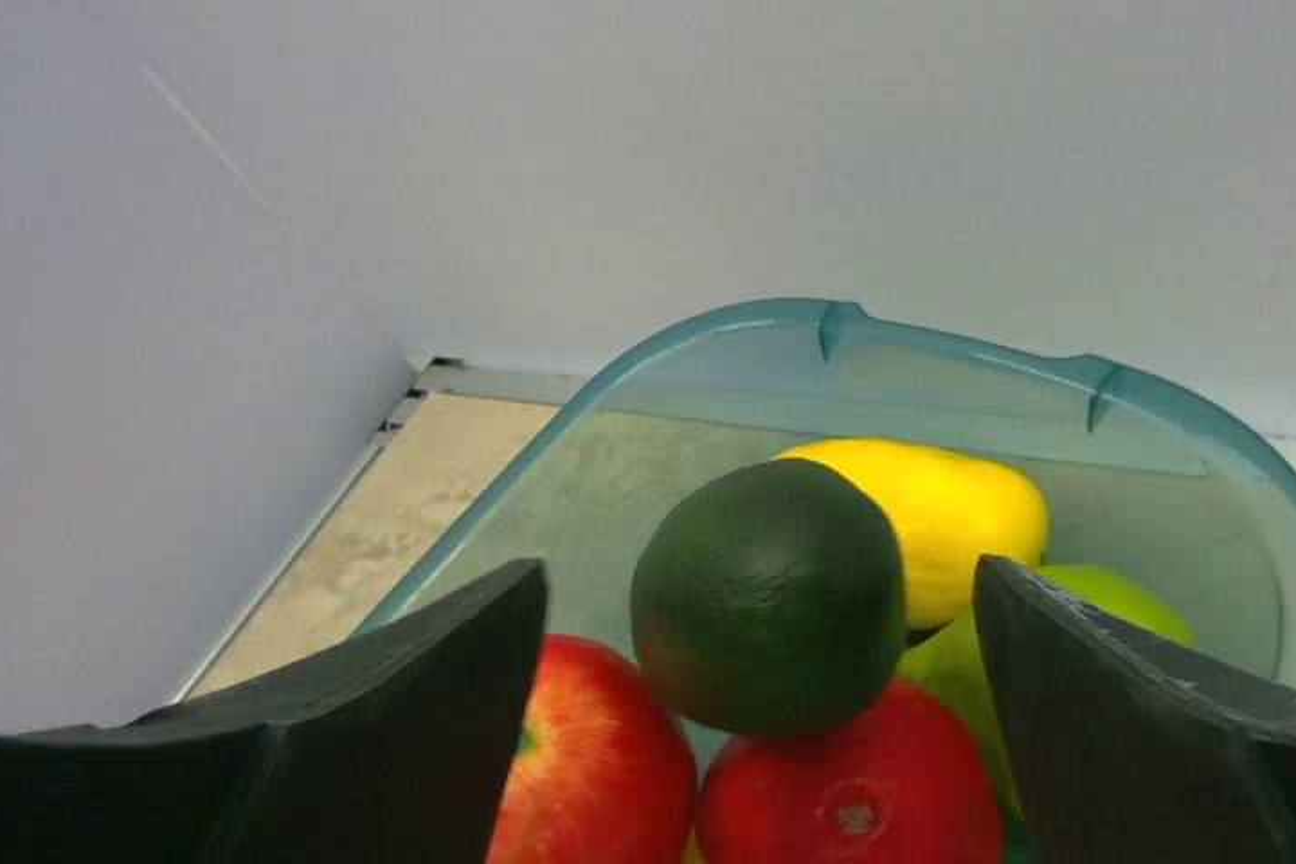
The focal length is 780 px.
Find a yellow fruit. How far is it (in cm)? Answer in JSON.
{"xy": [935, 504], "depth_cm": 24.6}
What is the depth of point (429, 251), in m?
0.430
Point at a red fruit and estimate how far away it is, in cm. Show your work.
Location: (854, 800)
Edge pixels: (710, 772), (985, 772)
Apparent span = 985 − 710 = 275 px
Real span ≈ 6.3 cm
Distance from the camera = focal length × real span / apparent span = 780 × 6.3 / 275 = 17.9 cm
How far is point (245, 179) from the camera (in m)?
0.444
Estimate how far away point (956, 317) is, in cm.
31.5
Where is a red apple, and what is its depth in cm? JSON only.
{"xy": [593, 765], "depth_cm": 16.5}
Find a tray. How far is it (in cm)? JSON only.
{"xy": [960, 357], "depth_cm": 26.0}
